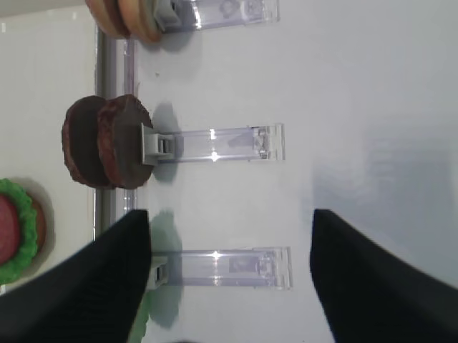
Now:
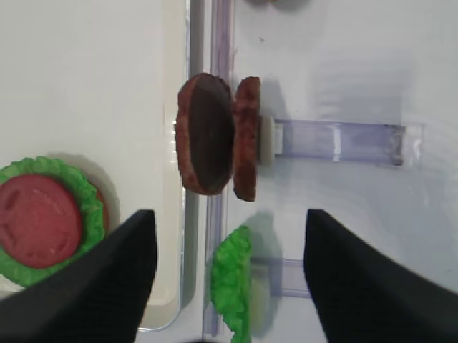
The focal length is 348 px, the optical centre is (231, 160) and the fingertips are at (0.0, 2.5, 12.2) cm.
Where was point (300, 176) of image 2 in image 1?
[191, 177]
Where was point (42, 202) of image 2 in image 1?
out of view
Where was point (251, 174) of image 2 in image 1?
[112, 160]
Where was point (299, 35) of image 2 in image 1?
[184, 68]
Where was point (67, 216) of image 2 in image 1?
[8, 222]
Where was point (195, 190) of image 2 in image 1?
[80, 179]
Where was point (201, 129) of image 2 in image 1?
[85, 135]
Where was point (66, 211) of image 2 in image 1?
[7, 218]
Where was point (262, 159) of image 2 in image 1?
[142, 159]
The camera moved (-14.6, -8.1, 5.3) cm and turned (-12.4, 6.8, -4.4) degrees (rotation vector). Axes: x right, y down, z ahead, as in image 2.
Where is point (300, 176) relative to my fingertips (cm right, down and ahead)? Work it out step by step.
Match in image 1: (191, 177)
Lens distortion: small
With the camera's turn undone = (191, 177) rotated by (12.4, -6.8, 4.4) degrees = (149, 96)
Disparity in x = 149 − 300 = -151 px
Pixels from centre = 149 − 231 = -82 px
Depth = (focal length × move right − pixels from centre × move ahead) / disparity = (348 × (-14.6) − (-82) × 5.3) / (-151) = (-5080.8 − (-434.6)) / (-151) = -4646.2 / (-151) = 30.8 cm
Right of the camera = (x − centre x) × depth / focal length = (300 − 231) × 30.8 / 348 = 6.1 cm
Down from the camera = (y − centre y) × depth / focal length = (176 − 160) × 30.8 / 348 = 1.4 cm
Offset = (right, down, depth) − fingertips = (6.1, 1.4, 30.8) − (0.0, 2.5, 12.2) = (6.1, -1.1, 18.6) cm
Between the fingers? no
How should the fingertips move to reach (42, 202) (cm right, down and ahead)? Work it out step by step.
Match in image 1: out of view, so can't triangulate
Depth by eye ≈ 29.9 cm
Right of the camera ≈ -16.0 cm
Down from the camera ≈ 3.6 cm
Offset = (right, down, depth) − fingertips = (-16.0, 3.6, 29.9) − (0.0, 2.5, 12.2) = (-16.0, 1.1, 17.7) cm
Between the fingers? no
